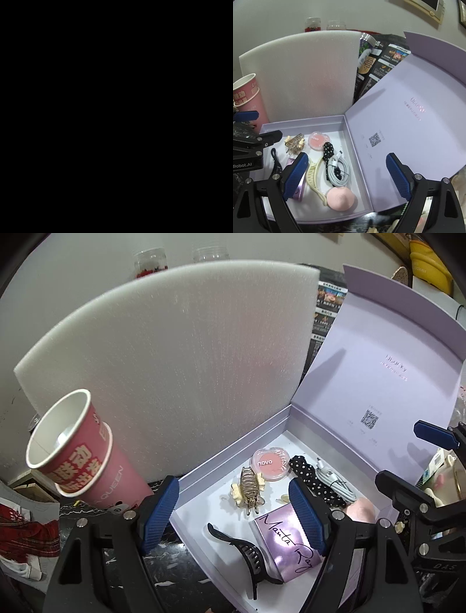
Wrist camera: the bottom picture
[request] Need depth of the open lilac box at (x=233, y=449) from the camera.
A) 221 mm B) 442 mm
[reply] A
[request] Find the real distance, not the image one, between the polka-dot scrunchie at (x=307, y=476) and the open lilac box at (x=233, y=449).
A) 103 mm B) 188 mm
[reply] A
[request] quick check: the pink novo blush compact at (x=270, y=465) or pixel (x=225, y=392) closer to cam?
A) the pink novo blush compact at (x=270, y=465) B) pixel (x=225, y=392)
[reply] B
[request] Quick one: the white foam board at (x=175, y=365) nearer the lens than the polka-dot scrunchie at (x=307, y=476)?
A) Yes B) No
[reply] A
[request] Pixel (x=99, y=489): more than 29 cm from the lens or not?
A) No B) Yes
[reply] A
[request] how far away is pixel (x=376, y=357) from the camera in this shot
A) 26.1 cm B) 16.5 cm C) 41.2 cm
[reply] B
